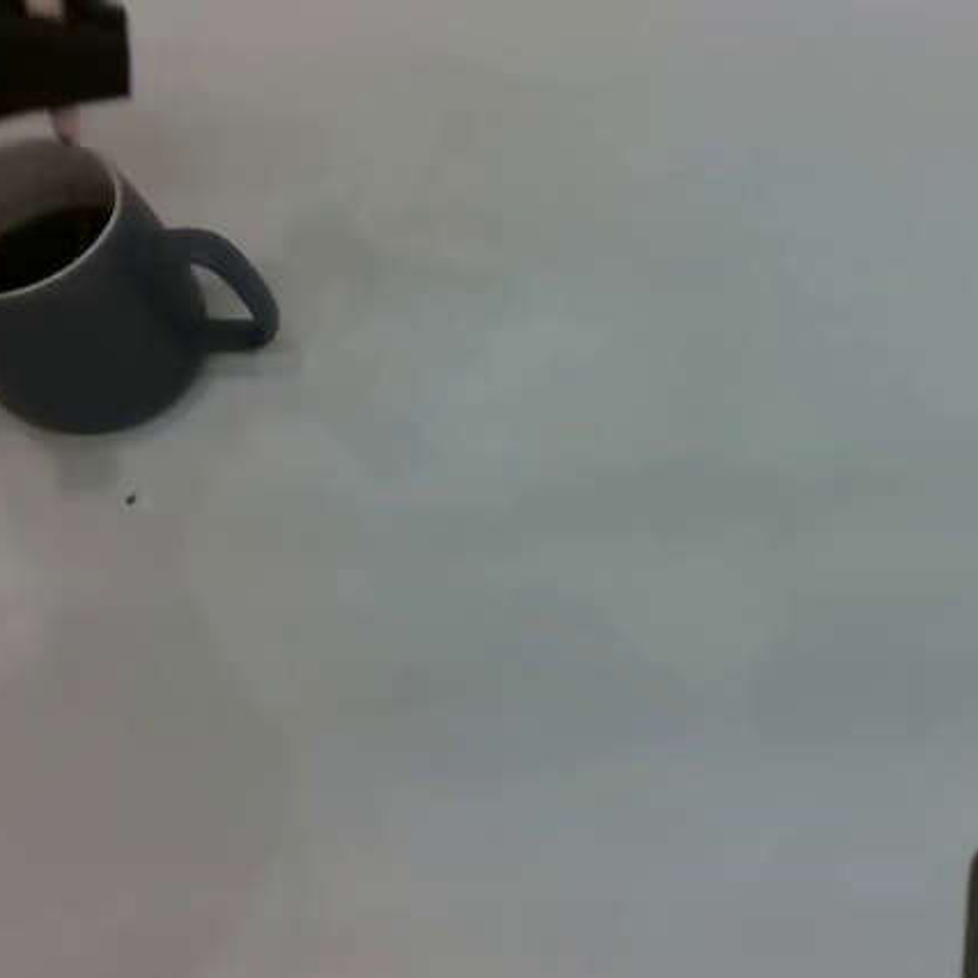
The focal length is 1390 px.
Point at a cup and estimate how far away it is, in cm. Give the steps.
Position in the image: (95, 331)
Endpoints: (125, 180), (125, 428)
Size in pixels = 428 - 180 = 248 px
Actual size ≈ 10.2 cm
Depth = focal length × actual size / size in pixels = 1390 × 10.2 / 248 = 57.2 cm
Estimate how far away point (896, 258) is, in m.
0.61
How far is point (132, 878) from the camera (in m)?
0.48
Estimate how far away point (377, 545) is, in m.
0.55
